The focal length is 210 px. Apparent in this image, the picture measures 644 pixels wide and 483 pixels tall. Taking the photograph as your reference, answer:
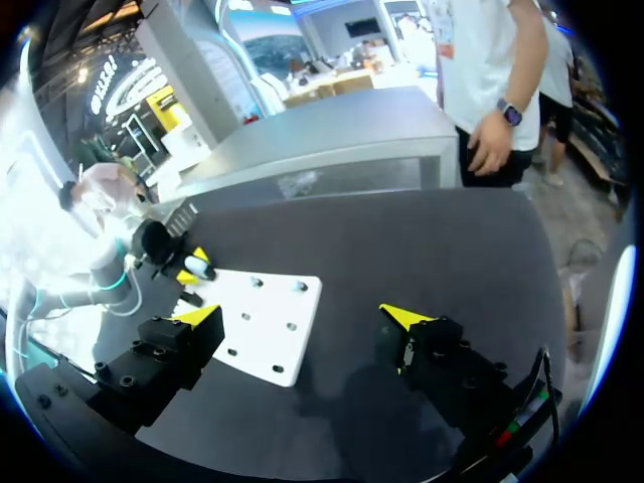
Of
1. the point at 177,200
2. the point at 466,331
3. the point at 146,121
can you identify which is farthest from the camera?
the point at 146,121

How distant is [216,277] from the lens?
384 mm

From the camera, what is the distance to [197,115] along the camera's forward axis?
86.15 inches

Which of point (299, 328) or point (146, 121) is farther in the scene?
point (146, 121)

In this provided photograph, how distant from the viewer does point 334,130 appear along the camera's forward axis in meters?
0.652

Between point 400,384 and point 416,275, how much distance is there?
0.466 feet

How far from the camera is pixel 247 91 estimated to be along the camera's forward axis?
8.765 feet

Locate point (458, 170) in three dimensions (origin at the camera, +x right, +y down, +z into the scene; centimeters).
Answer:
(38.4, -16.8, 43.6)

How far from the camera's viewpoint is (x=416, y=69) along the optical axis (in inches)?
113.50

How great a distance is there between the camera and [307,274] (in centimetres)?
32.2

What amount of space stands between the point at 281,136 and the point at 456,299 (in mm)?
826

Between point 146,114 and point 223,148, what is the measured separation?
17.327ft

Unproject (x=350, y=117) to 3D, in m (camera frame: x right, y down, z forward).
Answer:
(0.151, -0.438, 0.694)

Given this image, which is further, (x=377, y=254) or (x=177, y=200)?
(x=177, y=200)

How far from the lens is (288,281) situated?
319mm

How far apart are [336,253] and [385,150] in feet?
1.090

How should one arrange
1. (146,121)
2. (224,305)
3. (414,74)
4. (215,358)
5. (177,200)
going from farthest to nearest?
(146,121) → (414,74) → (177,200) → (224,305) → (215,358)

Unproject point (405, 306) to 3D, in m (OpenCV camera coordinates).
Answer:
(0.116, 0.087, 0.233)

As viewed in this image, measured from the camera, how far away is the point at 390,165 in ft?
1.713

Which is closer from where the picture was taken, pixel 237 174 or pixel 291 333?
pixel 291 333

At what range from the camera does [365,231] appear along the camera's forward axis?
0.333 meters

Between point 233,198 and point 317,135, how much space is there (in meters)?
0.462

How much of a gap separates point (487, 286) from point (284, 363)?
279 millimetres
